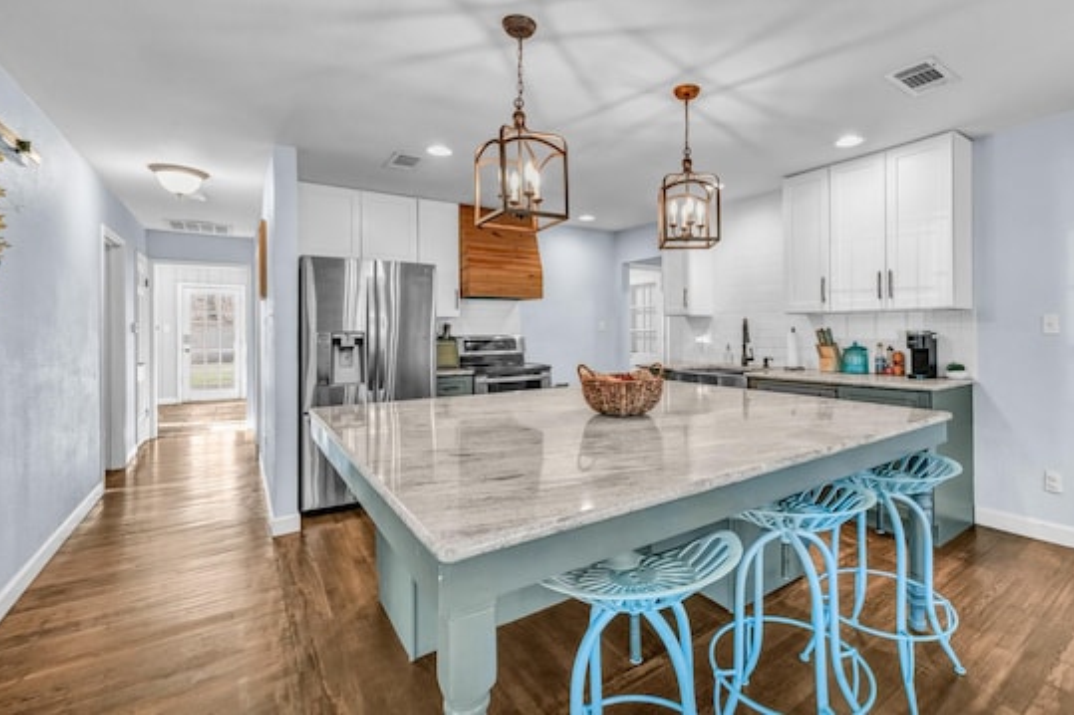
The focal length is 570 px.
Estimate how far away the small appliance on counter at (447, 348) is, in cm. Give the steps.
Edge pixels: (447, 322), (447, 369)
Physical size ≈ 40.9 cm
Apparent size = 369 - 322 = 47 px
Depth = focal length × physical size / apparent size = 570 × 40.9 / 47 = 496.0 cm
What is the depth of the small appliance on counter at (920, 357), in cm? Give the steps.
Edge pixels: (921, 330), (921, 378)
Physical size ≈ 30.7 cm
Apparent size = 378 - 330 = 48 px
Depth = focal length × physical size / apparent size = 570 × 30.7 / 48 = 364.6 cm
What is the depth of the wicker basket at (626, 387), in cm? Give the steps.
Edge pixels: (580, 390), (662, 390)
Physical size ≈ 29.5 cm
Apparent size = 662 - 580 = 82 px
Depth = focal length × physical size / apparent size = 570 × 29.5 / 82 = 205.1 cm
